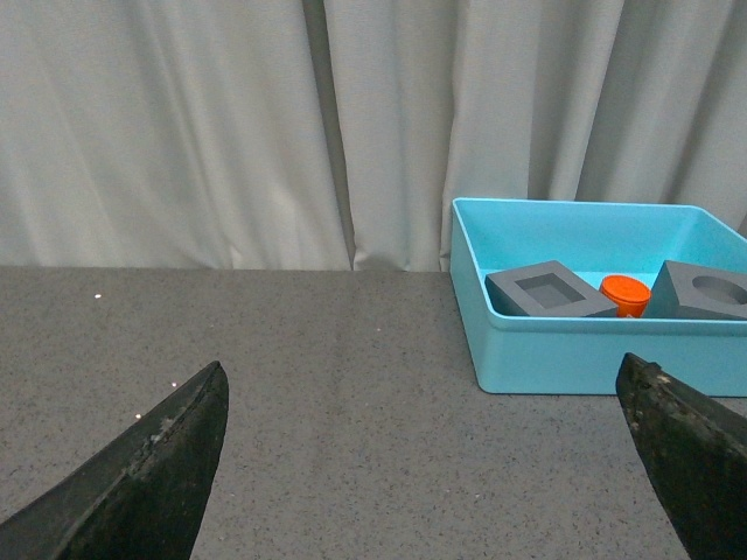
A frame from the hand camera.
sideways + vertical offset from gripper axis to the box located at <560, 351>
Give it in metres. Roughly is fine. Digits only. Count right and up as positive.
0.16, -0.19
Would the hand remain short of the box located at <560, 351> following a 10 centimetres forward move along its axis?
Yep.
